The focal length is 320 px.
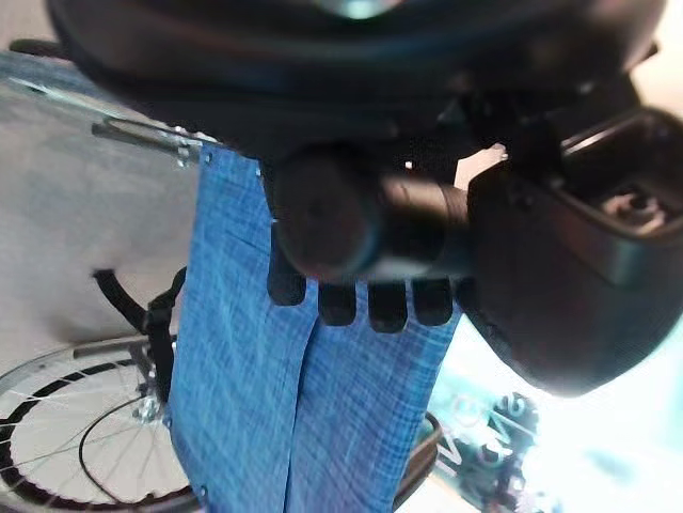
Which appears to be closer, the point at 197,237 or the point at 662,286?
the point at 662,286

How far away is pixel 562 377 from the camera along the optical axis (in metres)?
0.072

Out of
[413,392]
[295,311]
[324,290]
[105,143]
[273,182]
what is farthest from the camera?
[105,143]

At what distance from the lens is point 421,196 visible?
0.072 meters

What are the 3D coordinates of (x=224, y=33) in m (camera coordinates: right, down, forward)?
(-0.017, -0.030, 0.041)

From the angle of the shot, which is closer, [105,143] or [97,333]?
[105,143]

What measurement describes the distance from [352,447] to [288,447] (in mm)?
84

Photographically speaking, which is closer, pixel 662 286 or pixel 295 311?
pixel 662 286

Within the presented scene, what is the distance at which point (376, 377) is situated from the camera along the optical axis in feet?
0.747

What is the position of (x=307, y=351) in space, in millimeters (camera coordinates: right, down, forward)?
(-42, 70, 275)

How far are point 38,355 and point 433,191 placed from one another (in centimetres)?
89.4

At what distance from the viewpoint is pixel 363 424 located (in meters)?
0.231

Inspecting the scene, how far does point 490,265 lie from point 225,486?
1.416ft

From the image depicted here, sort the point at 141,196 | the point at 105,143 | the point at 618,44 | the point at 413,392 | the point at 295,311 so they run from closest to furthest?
the point at 618,44
the point at 413,392
the point at 295,311
the point at 105,143
the point at 141,196

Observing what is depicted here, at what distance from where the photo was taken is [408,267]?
0.073 meters

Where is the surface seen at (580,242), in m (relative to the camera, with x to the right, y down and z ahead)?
(0.039, -0.005, 0.057)

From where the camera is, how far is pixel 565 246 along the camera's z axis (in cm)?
6.0

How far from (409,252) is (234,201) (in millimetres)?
341

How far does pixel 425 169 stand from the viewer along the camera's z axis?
79 millimetres

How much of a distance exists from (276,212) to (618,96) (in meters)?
0.067

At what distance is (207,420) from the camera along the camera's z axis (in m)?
0.394

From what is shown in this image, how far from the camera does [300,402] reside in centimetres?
27.9

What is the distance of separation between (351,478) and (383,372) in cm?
8.4
